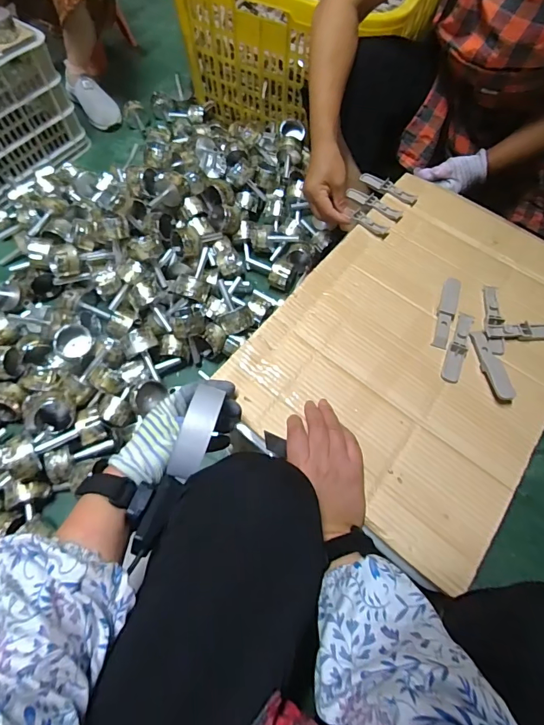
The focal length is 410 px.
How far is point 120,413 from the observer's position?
2.469 ft

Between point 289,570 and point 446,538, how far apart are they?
0.18 meters

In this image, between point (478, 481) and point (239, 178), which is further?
point (239, 178)

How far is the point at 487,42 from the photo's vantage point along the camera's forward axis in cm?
55.1

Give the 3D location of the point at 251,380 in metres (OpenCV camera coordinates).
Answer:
(-0.025, 0.019, 0.518)

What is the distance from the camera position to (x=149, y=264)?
806 millimetres

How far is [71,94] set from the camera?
107.3 centimetres

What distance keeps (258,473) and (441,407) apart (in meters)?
0.24

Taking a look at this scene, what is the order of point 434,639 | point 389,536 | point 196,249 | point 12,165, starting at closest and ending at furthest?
point 434,639 → point 389,536 → point 196,249 → point 12,165

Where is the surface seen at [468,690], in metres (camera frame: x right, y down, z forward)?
(0.130, 0.213, 0.306)

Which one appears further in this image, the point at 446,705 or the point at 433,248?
the point at 433,248

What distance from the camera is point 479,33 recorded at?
0.55 meters

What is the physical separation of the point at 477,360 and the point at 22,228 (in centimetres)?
91.7

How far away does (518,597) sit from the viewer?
0.39m

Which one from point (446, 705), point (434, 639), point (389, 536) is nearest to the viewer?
point (446, 705)

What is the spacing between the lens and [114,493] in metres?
0.42

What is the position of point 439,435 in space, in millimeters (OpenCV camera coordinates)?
(197, 81, 501)

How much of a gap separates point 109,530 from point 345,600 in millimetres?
216

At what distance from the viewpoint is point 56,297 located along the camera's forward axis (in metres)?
0.87

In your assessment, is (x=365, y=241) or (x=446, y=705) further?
(x=365, y=241)

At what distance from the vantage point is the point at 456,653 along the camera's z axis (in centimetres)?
33.4

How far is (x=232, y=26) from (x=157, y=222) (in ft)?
1.64

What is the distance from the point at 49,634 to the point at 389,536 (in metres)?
0.31
